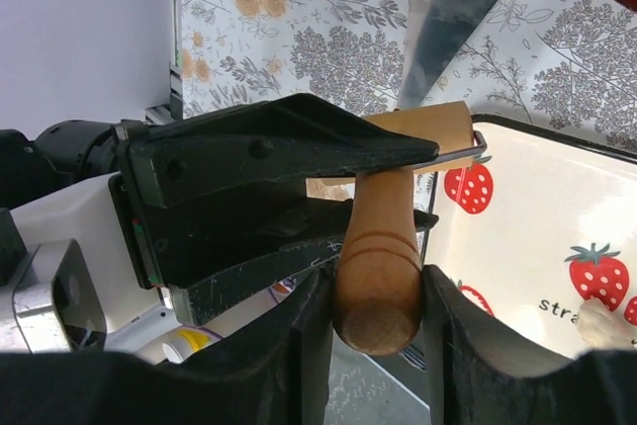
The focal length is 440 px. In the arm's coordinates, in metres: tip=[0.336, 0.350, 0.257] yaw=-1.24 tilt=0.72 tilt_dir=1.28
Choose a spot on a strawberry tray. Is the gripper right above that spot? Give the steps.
Strawberry tray: at (576, 223)
Spot straight below the gripper: (571, 114)
Error right in the image: about 0.020 m
Error up in the image: about -0.086 m
Image right, in the arm's axes = (cos(yaw), sin(yaw)) = (cos(-1.24), sin(-1.24)) = (0.325, -0.946)
Image up, in the arm's axes = (-sin(yaw), cos(yaw)) = (0.946, 0.325)
Move = error right * image right + error up * image up = 0.020 * (0.325, -0.946) + (-0.086) * (0.946, 0.325) = (-0.075, -0.047) m
Goal = tip + move = (0.336, 0.350) + (-0.075, -0.047) = (0.261, 0.303) m
Distance to move = sqrt((-0.075)^2 + (-0.047)^2) = 0.089 m
Lined up (within 0.02 m)? 0.089 >= 0.02, so no
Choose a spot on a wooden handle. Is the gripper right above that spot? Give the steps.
Wooden handle: at (377, 283)
Spot straight below the gripper: (571, 114)
Error right in the image: about 0.011 m (measured in the arm's xy plane; from this camera angle, the point appears left of the landing spot)
Error up in the image: about 0.007 m (measured in the arm's xy plane; from this camera angle, the point appears below the landing spot)
Image right, in the arm's axes = (cos(yaw), sin(yaw)) = (cos(-1.24), sin(-1.24)) = (0.325, -0.946)
Image up, in the arm's axes = (-sin(yaw), cos(yaw)) = (0.946, 0.325)
Move = error right * image right + error up * image up = 0.011 * (0.325, -0.946) + 0.007 * (0.946, 0.325) = (0.010, -0.008) m
Goal = tip + move = (0.336, 0.350) + (0.010, -0.008) = (0.346, 0.342) m
Distance to move = sqrt(0.010^2 + (-0.008)^2) = 0.013 m
Lined up (within 0.02 m)? 0.013 < 0.02, so yes
